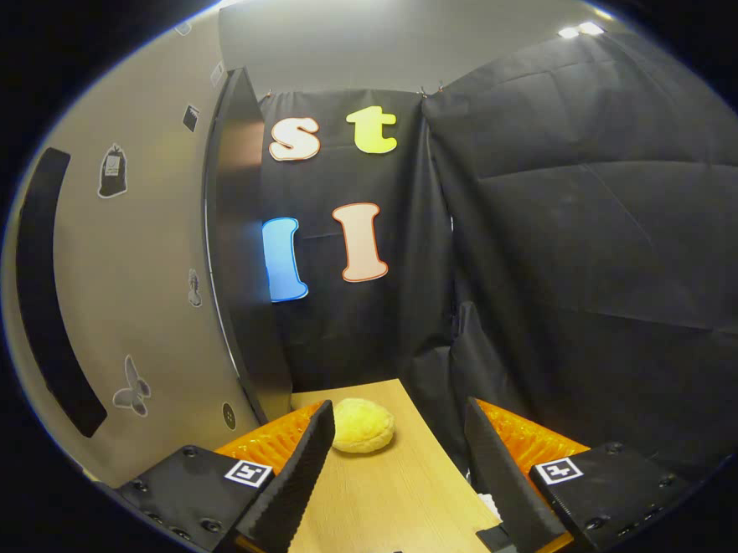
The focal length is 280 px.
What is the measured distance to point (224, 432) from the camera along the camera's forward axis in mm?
238

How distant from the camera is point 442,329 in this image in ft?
2.93

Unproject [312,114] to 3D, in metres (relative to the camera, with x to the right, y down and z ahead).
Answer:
(-0.251, -0.745, 0.880)

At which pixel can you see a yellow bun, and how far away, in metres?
(362, 425), 0.465 metres

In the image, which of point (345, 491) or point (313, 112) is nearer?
point (345, 491)

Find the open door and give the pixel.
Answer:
(137,303)

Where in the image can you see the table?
(380, 504)

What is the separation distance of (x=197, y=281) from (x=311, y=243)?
1.962ft

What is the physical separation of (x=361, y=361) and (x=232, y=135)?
0.85 m

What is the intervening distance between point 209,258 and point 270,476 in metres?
0.34

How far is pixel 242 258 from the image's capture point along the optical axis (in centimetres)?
45.4

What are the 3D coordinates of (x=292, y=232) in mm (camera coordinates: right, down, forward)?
(-245, -162, 825)

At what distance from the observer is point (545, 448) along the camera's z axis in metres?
0.07

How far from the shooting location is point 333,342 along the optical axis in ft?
2.91

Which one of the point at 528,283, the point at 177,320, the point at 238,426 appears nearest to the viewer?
the point at 177,320

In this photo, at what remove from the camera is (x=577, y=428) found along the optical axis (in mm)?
408

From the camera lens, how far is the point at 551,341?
52.5 cm

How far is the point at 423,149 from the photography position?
924 millimetres

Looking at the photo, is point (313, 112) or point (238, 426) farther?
point (313, 112)

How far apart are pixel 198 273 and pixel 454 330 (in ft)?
2.67
